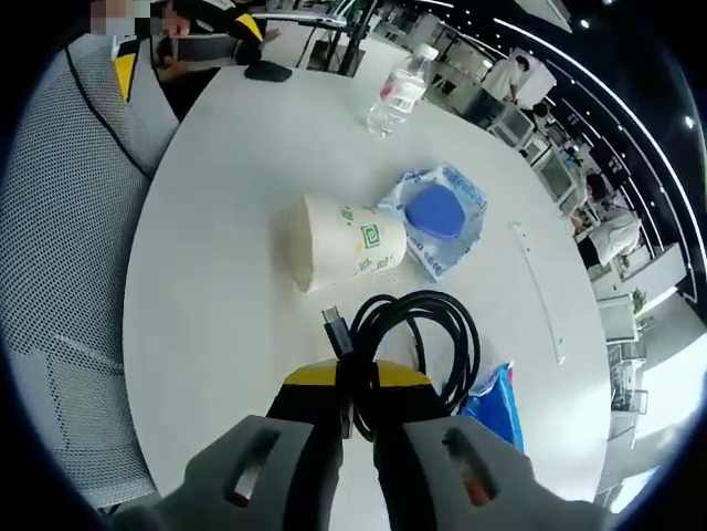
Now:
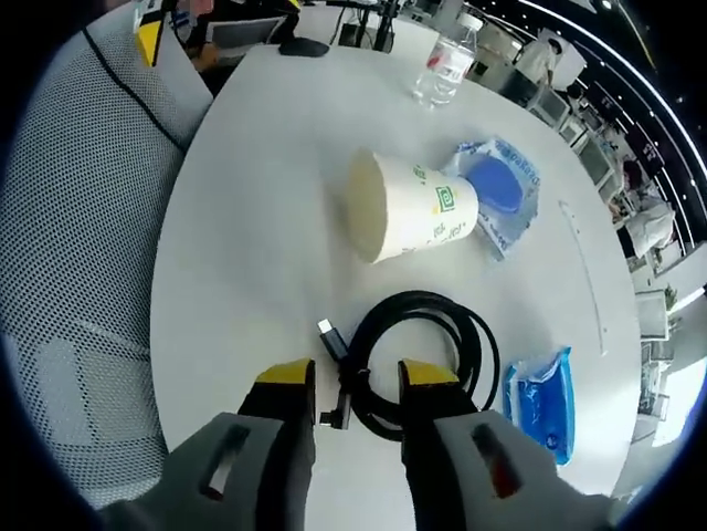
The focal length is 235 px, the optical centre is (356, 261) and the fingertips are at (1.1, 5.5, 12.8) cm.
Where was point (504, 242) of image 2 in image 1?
[439, 268]
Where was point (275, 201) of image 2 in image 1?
[229, 234]
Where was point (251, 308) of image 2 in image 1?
[210, 327]
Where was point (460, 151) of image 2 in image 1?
[403, 180]
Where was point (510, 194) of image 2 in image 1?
[452, 220]
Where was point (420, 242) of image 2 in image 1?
[346, 276]
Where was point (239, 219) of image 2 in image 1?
[197, 250]
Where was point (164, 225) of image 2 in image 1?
[131, 250]
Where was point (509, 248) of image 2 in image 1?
[444, 273]
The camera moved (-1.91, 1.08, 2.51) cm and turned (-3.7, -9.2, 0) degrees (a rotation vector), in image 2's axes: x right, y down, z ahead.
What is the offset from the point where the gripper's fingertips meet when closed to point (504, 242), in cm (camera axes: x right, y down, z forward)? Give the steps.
Match in image 1: (439, 268)
Lens distortion: too large to triangulate
Depth by eye ≈ 19.2 cm
Right of the camera ≈ 14.1 cm
Down from the camera ≈ -1.8 cm
Offset = (right, down, depth) − fingertips = (14.1, -1.8, 19.2) − (1.1, 5.5, 12.8) = (13.0, -7.3, 6.4) cm
If I closed now, would that point be between the fingertips? no
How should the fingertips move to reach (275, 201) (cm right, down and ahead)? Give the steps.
Match in image 1: (229, 234)
Lens distortion: large, but it has little effect on this depth
Corrected for the turn = (229, 234) rotated by (3.7, 9.2, 0) degrees = (273, 221)
Shift in y = 221 − 201 = 20 px
Pixels from centre = 221 − 261 = -40 px
Depth = (focal length × move down − pixels from centre × move ahead) / shift = (235 × 1.08 − (-40) × 2.51) / 20 = (253.8 − (-100.4)) / 20 = 354.2 / 20 = 17.7 cm
Right of the camera ≈ -6.5 cm
Down from the camera ≈ -4.8 cm
Offset = (right, down, depth) − fingertips = (-6.5, -4.8, 17.7) − (1.1, 5.5, 12.8) = (-7.6, -10.3, 4.9) cm
If I closed now, would that point be between the fingertips? no
